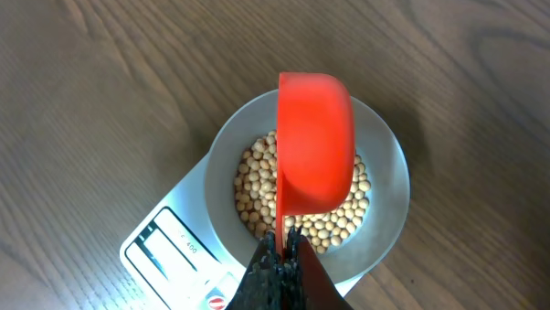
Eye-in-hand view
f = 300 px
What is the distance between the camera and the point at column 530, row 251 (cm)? Its depth is about 23.1 cm.
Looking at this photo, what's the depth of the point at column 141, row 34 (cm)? 29.9 cm from the camera.
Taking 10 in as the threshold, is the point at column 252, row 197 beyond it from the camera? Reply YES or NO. NO
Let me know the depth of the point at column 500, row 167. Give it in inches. I'd say 9.7 in.
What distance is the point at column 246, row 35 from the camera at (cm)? Close to 28.9 cm.
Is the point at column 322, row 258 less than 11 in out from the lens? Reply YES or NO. YES
